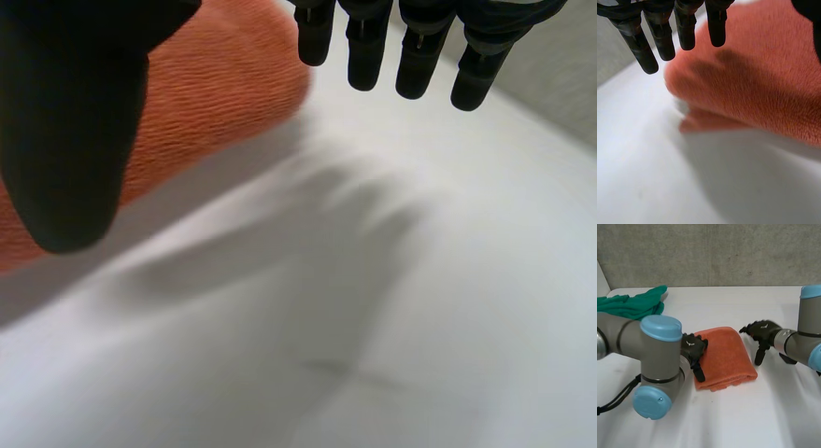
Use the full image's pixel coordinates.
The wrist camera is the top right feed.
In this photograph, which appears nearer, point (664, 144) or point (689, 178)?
point (689, 178)

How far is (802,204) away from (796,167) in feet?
0.085

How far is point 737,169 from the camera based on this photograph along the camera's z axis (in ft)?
0.482

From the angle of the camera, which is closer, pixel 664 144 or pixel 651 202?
pixel 651 202

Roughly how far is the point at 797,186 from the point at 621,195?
0.164 metres

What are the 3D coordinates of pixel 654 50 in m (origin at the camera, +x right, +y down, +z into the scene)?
(-0.177, -0.200, 0.607)

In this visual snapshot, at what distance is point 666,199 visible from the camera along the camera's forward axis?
0.158 m

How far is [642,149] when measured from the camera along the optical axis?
22.3 cm

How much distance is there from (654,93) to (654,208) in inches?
8.38

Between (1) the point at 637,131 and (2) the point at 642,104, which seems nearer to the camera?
(1) the point at 637,131

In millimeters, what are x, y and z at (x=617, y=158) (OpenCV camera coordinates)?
(-113, 58, 234)

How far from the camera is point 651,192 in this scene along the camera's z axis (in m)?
0.171

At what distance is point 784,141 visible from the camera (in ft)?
0.487

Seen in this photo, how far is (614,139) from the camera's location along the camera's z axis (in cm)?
27.3

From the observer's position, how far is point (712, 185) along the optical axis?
14.7 centimetres

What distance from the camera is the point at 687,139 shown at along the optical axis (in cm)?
20.0

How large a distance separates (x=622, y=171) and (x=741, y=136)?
14.1 cm
